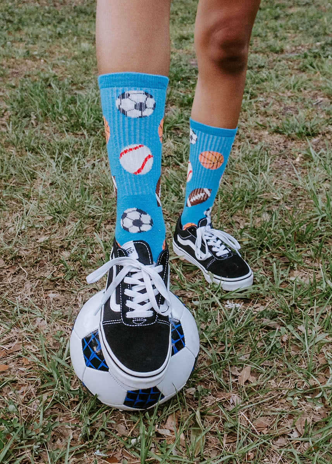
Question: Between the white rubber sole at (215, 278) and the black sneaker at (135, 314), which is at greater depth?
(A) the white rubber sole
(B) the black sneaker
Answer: A

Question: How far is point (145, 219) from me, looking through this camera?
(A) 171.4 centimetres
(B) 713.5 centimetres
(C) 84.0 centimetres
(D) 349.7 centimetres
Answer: C

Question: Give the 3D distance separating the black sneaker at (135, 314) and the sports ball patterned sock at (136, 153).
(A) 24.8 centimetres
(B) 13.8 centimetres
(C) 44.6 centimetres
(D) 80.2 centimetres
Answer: A

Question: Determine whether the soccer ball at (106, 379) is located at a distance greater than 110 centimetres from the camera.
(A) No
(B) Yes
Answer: A

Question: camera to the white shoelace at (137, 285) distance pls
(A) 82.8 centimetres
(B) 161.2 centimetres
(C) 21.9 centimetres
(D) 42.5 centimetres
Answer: A

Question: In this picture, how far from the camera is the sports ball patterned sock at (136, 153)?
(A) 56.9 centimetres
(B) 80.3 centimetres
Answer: B

